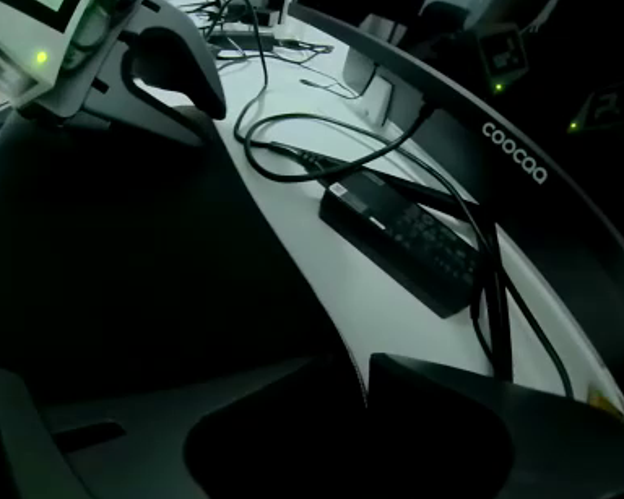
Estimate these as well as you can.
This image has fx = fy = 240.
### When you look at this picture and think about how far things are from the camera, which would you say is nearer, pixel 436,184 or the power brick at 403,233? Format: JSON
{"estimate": "power brick at 403,233"}

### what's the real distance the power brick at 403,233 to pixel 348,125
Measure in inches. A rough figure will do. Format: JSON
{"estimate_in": 7}

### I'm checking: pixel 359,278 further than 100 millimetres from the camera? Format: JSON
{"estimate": true}

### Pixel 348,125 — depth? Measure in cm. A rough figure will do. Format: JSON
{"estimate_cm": 26}

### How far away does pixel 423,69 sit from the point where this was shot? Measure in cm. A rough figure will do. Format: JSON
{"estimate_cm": 12}

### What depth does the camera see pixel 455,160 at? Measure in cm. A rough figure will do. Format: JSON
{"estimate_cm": 22}

